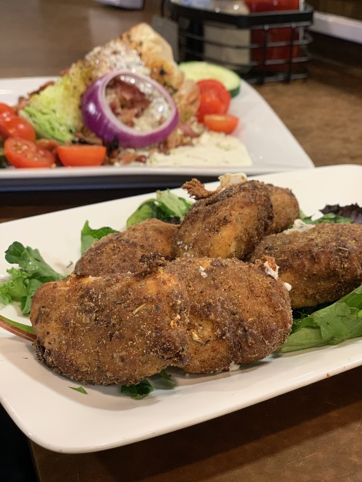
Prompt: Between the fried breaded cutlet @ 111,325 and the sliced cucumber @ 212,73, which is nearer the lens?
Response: fried breaded cutlet

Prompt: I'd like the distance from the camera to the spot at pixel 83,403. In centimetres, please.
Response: 29.0

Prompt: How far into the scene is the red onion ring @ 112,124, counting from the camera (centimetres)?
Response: 48.5

